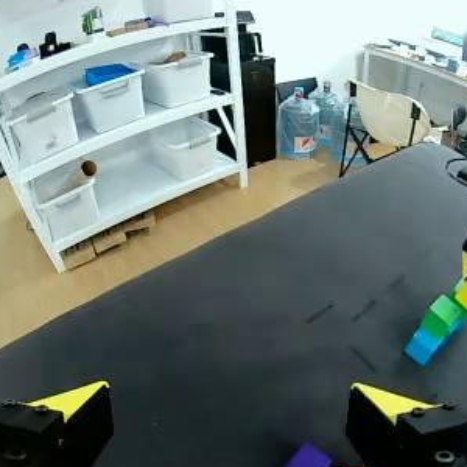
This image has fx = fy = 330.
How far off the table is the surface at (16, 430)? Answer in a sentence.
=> Its height is 9.4 inches.
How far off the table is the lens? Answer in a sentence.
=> The camera is at 12.1 inches.
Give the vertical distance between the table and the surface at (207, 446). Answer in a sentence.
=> It's 0.0 inches up.
